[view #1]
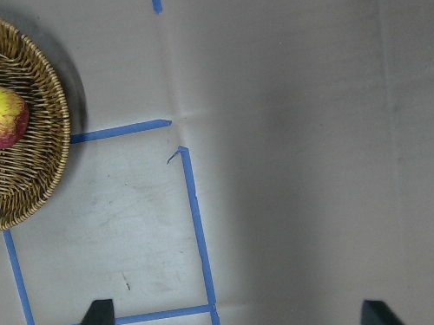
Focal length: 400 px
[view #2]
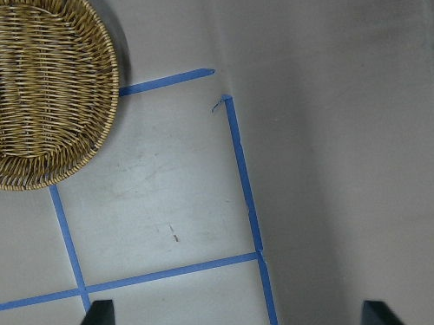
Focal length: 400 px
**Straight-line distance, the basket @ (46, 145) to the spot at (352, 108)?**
37.3 cm.

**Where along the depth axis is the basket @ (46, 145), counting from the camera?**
48.4 cm.

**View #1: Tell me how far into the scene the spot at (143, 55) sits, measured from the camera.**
46.2 cm.

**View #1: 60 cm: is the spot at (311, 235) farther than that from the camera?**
No.

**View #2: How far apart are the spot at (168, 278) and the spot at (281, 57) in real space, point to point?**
31.0 cm.

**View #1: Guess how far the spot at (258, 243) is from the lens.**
49.0 cm.

